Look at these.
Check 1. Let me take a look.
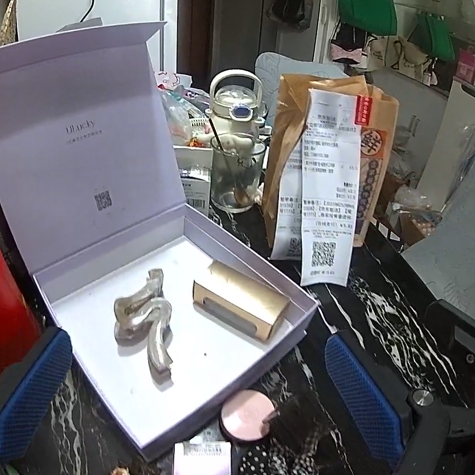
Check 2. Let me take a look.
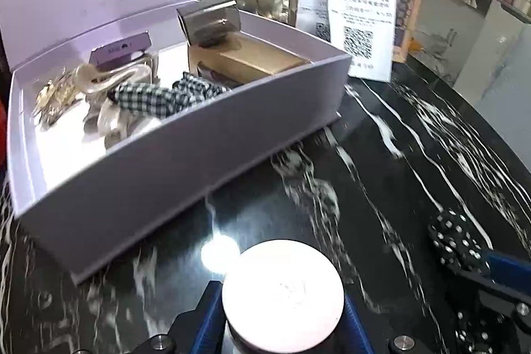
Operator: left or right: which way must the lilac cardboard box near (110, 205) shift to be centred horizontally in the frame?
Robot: Right.
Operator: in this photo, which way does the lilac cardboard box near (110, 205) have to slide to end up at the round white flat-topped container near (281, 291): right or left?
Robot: Right.
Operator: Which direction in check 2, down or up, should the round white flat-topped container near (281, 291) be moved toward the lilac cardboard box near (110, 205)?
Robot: Up.
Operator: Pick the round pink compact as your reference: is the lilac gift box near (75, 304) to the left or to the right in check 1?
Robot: Left.
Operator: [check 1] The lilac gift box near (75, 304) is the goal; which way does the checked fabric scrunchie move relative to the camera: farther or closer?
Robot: Farther.
